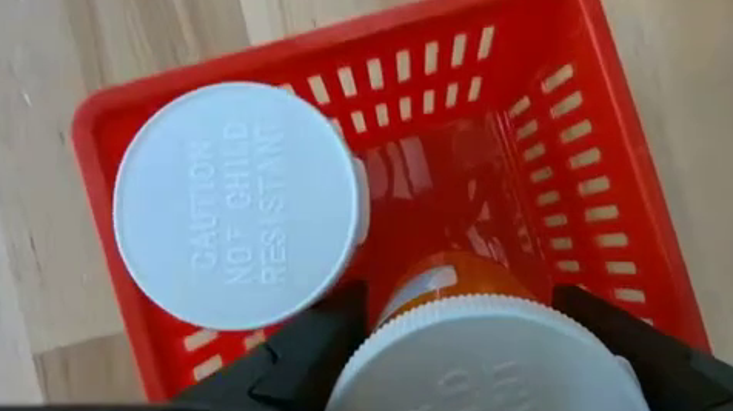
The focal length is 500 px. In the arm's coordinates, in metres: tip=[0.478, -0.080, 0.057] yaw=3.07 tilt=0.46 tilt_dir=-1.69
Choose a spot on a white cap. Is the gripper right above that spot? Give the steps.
White cap: pixel (481, 404)
Spot straight below the gripper: (468, 310)
Error right in the image ≈ -0.003 m
Error up in the image ≈ -0.008 m
Image right, in the arm's axes = (cos(yaw), sin(yaw)) = (cos(3.07), sin(3.07)) = (-0.997, 0.072)
Image up, in the arm's axes = (-sin(yaw), cos(yaw)) = (-0.072, -0.997)
Move = error right · image right + error up · image up = -0.003 · (-0.997, 0.072) + (-0.008) · (-0.072, -0.997) = (0.004, 0.008) m
Target = tip + move = (0.478, -0.080) + (0.004, 0.008) = (0.482, -0.072) m
Length of the move = √(0.004² + 0.008²) = 0.009 m
Lined up (within 0.02 m)? 0.009 < 0.02, so yes
